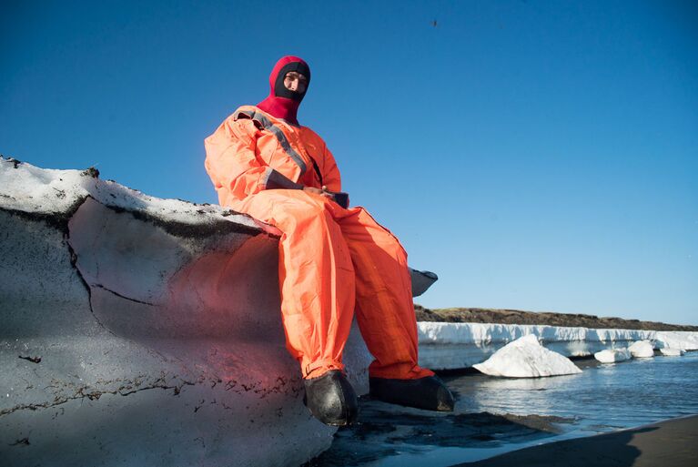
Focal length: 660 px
Input: Along whichever side is longest, how long is the black rubber boot seen at [413, 392]? A rough figure will do.
Output: Roughly 0.3 m.
Input: Can you tell how far the black rubber boot seen at [413, 392] is from the camera? A rough figure will do.
Output: Roughly 2.4 m.
